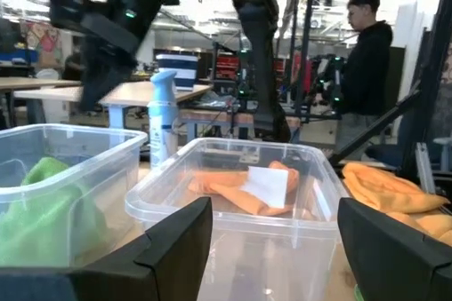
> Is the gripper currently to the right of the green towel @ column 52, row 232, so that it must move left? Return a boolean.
true
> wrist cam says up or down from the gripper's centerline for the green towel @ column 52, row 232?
Go down.
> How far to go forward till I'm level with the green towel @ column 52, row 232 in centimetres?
Estimated 13.8 centimeters.
